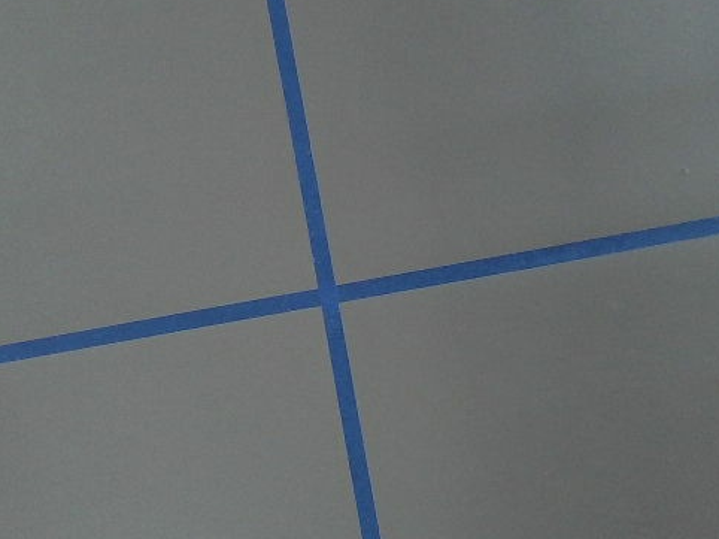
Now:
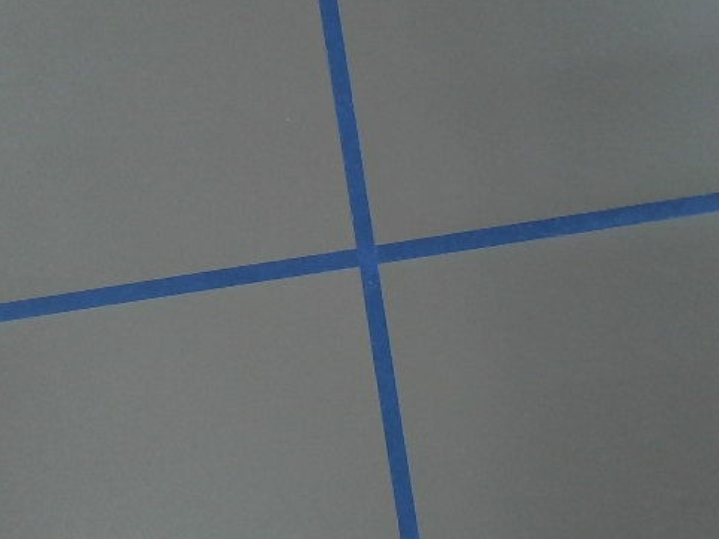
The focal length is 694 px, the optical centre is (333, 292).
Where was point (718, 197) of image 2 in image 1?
[658, 232]
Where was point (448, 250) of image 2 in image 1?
[405, 288]
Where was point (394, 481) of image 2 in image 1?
[360, 510]
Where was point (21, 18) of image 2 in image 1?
out of view
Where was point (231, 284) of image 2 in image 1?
[200, 325]
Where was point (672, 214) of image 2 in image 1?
[615, 249]
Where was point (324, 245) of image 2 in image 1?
[287, 286]
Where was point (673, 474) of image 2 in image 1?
[625, 496]
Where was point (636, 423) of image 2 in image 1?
[588, 448]
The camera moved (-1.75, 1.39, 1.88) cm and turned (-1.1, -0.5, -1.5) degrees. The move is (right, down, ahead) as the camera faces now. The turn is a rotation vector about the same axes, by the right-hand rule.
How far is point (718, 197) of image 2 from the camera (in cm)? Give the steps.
Same point in image 1: (658, 232)
Lens distortion: small
Without the rotation = (658, 232) rotated by (1.1, 0.5, 1.5) degrees = (668, 227)
Disparity in x = 668 - 718 = -50 px
Pixels from centre = 668 - 333 = 335 px
Depth = (focal length × move right - pixels from centre × move ahead) / disparity = (694 × (-1.75) - 335 × 1.88) / (-50) = (-1214.5 - 629.8) / (-50) = -1844.3 / (-50) = 36.9 cm
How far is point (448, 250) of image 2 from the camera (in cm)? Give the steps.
Same point in image 1: (405, 288)
Lens distortion: small
Without the rotation = (405, 288) rotated by (1.1, 0.5, 1.5) degrees = (411, 277)
Disparity in x = 411 - 448 = -37 px
Pixels from centre = 411 - 333 = 78 px
Depth = (focal length × move right - pixels from centre × move ahead) / disparity = (694 × (-1.75) - 78 × 1.88) / (-37) = (-1214.5 - 146.64) / (-37) = -1361.14 / (-37) = 36.8 cm
